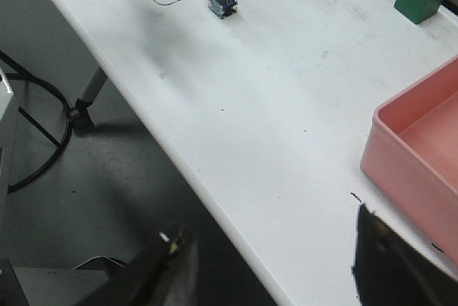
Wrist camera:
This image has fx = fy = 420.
To be in line with the pink bin @ [452, 152], the fingertips should slide 0.216 meters to the right.
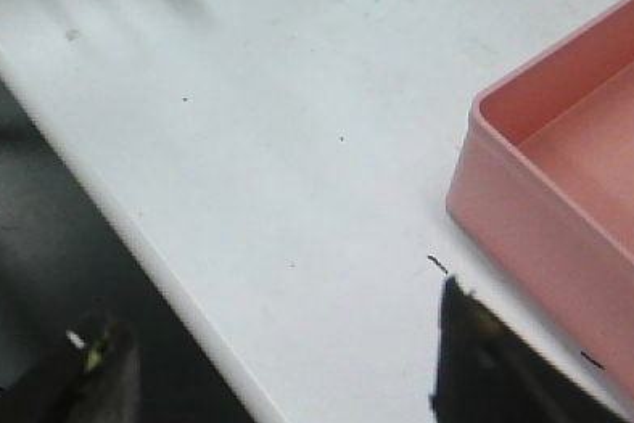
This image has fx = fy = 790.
To be in line with the pink bin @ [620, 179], the fingertips should slide 0.216 meters to the right.
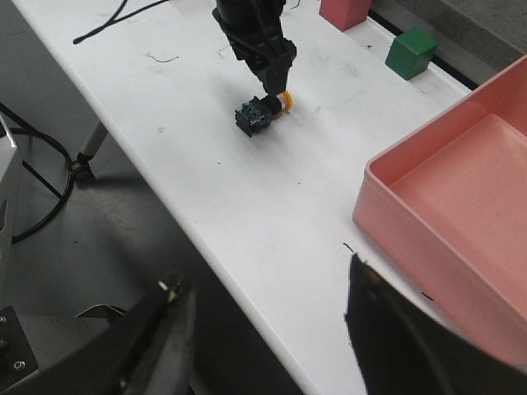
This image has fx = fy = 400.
To be in line with the pink bin @ [441, 203], the fingertips should slide 0.216 meters to the right.
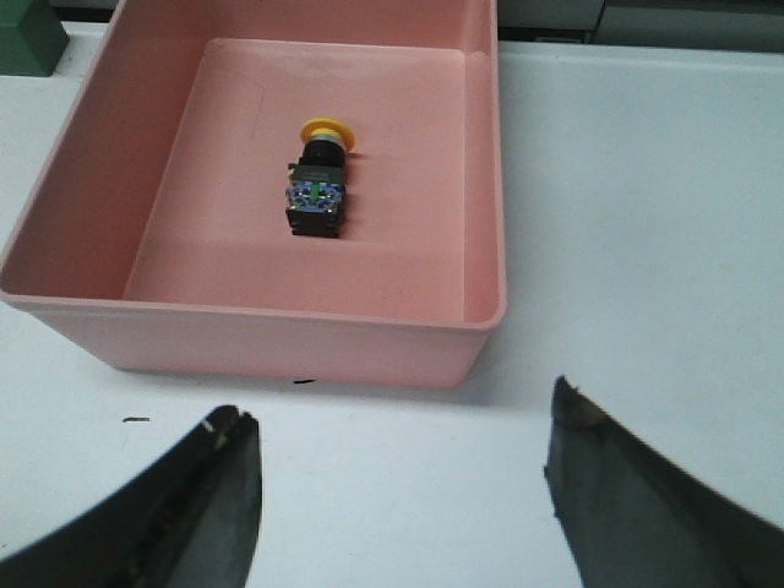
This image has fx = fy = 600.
To be in line with the pink bin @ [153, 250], the fingertips should slide 0.160 meters to the left.
